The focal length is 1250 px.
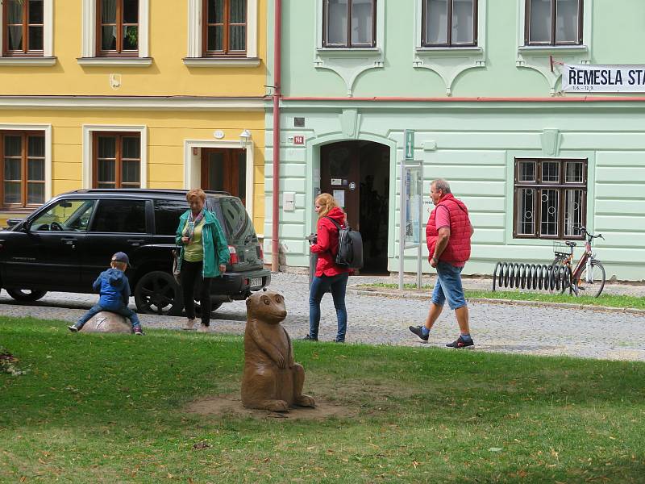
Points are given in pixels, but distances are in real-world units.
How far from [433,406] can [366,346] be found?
130 inches

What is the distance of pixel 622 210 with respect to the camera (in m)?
23.6

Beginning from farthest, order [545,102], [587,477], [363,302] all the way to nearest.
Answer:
[545,102]
[363,302]
[587,477]

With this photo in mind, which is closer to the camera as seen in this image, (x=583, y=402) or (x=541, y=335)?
(x=583, y=402)

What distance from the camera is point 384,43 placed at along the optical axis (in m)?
24.5

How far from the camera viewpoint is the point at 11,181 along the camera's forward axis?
26.8m

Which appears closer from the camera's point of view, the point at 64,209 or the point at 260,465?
the point at 260,465

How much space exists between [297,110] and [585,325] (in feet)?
32.2

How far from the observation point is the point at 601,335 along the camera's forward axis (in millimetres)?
15727

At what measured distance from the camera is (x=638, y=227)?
2356 cm

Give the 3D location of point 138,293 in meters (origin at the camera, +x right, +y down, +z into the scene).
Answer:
(-2.46, 0.68, 16.62)

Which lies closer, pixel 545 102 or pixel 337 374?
pixel 337 374

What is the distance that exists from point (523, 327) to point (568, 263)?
5.24 meters

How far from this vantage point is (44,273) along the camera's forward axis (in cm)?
1719

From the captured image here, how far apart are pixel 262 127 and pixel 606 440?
17924mm

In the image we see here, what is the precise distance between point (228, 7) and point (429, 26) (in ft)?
13.8

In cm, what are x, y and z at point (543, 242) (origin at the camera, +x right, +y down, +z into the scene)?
(424, 1, 2391)

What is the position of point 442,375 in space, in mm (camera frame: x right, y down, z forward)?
(1029, 1147, 10711)

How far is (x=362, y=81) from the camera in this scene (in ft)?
81.1

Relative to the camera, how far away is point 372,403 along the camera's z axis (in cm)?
938

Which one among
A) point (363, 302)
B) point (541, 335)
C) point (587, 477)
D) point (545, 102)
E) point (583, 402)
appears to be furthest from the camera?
point (545, 102)

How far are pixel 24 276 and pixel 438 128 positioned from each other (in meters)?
9.86

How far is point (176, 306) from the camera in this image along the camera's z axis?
16609mm
